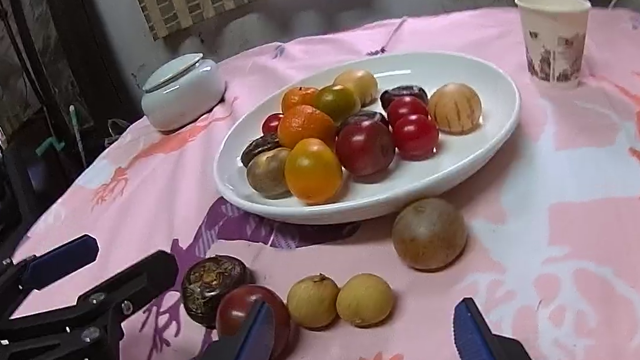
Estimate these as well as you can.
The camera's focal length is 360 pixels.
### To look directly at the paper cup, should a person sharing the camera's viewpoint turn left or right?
right

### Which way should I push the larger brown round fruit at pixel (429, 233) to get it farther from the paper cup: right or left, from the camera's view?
left

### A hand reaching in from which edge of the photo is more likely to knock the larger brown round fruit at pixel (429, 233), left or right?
right

